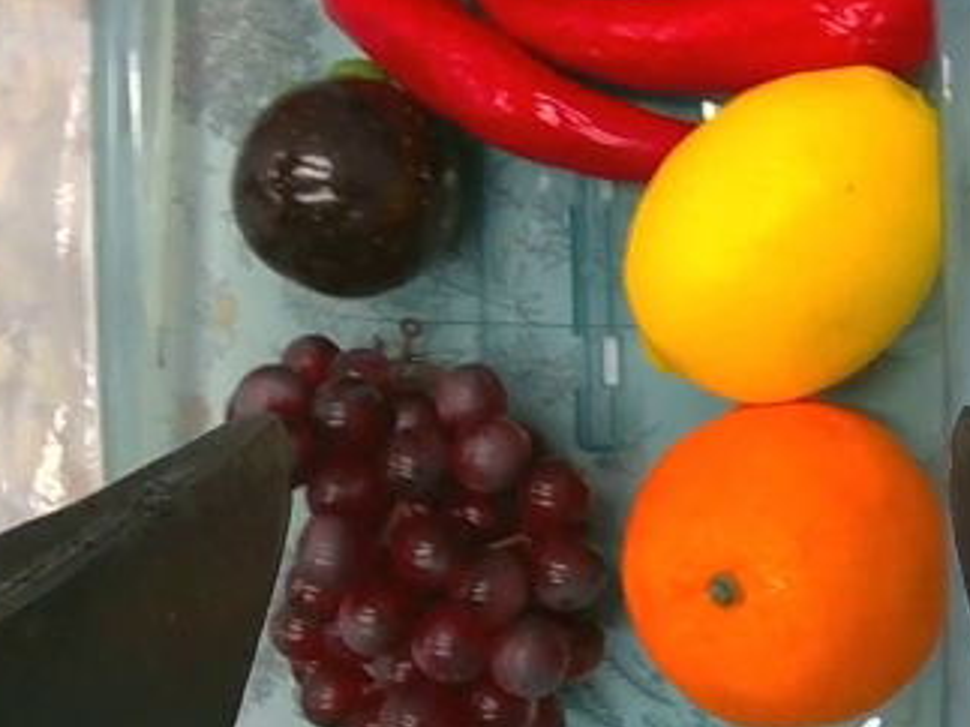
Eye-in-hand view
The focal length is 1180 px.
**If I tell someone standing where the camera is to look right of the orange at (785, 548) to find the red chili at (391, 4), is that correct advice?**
no

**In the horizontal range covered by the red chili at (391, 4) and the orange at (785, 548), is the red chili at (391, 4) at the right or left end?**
left

